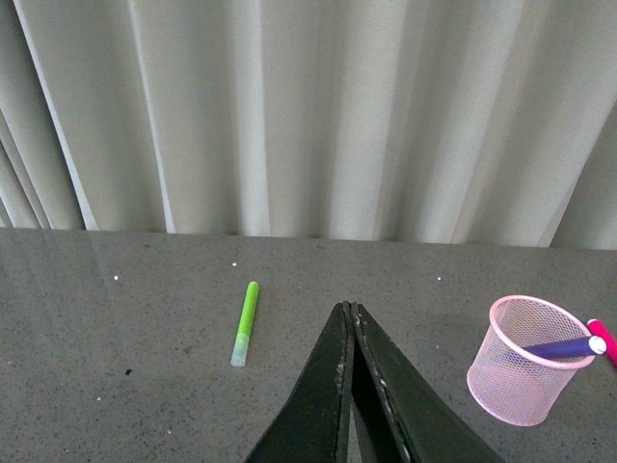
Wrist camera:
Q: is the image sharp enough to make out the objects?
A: Yes, the objects are reasonably sharp and easy to make out.
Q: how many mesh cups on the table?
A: There is one mesh cup.
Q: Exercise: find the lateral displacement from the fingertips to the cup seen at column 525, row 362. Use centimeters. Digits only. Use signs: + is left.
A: -17.8
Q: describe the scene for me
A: A dark speckled tabletop sits in front of a pale grey curtain. A bright green marker-like stick lies left of centre, and a pink mesh cup on the right has a purple marker resting in it, with a pinkish-red one partly in view at the right edge. Dark pointed gripper fingers come in from the bottom.
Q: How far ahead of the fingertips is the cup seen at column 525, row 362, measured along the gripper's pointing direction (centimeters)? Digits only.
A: 15.2
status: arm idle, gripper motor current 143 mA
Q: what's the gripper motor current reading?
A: 143 mA
